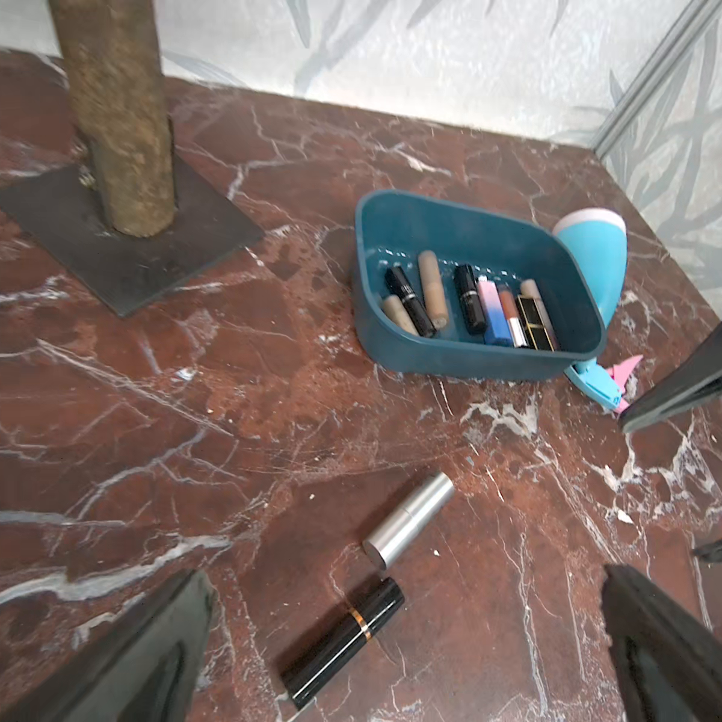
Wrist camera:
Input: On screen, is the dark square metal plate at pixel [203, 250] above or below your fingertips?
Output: Above
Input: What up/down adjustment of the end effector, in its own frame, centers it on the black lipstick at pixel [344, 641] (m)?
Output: Down by 0.152 m
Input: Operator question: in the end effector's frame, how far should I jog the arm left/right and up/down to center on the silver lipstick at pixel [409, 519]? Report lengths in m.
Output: Right by 0.005 m / down by 0.130 m
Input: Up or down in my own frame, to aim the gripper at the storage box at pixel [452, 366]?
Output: Down
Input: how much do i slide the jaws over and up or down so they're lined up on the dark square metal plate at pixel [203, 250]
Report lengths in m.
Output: Left by 0.172 m / up by 0.009 m
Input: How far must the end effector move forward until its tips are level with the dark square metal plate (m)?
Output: 0.287 m
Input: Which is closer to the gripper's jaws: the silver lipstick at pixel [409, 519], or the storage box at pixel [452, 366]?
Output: The silver lipstick
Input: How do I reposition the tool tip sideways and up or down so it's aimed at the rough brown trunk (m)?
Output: Left by 0.181 m / up by 0.103 m
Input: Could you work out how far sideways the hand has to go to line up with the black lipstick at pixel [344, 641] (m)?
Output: Left by 0.034 m
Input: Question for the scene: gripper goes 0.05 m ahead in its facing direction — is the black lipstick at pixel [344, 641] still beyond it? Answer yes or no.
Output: Yes
